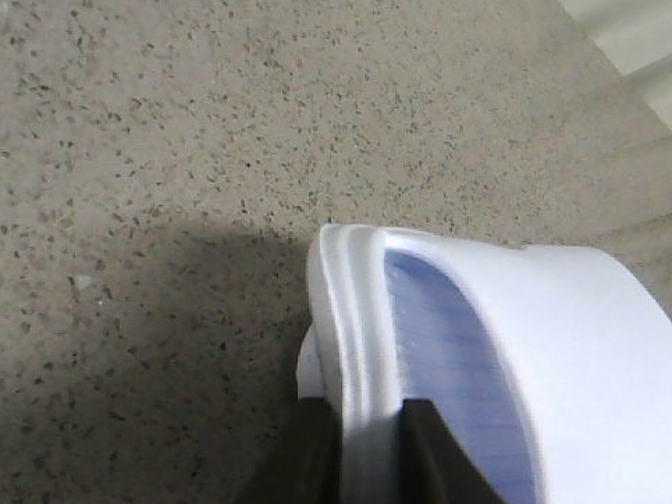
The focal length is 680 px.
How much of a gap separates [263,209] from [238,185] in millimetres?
12

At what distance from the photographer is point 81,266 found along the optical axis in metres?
0.18

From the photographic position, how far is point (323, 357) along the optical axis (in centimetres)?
12.0

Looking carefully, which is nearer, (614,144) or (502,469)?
(502,469)

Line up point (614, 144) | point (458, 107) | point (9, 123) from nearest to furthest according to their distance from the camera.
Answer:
point (9, 123)
point (458, 107)
point (614, 144)

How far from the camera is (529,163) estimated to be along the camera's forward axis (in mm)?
415

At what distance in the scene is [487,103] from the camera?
0.39 metres

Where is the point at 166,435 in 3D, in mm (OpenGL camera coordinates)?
(-45, -49, -187)

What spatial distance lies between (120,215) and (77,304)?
0.03m

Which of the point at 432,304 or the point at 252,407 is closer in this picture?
the point at 432,304

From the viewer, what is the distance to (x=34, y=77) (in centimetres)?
18.9

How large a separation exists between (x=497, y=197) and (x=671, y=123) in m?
0.42

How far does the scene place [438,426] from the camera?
4.02 inches

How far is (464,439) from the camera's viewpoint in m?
0.16

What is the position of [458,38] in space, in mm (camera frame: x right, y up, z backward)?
(69, 121, -388)

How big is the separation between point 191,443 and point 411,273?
8.2 centimetres

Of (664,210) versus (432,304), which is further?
(664,210)

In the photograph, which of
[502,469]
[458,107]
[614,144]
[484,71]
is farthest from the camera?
[614,144]

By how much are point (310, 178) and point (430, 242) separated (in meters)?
0.11

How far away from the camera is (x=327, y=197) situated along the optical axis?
0.27 meters

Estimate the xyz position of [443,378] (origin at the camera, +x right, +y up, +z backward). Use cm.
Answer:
(2.5, -2.9, -15.8)

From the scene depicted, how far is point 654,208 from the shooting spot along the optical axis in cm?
58.3

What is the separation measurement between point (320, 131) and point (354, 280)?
153mm
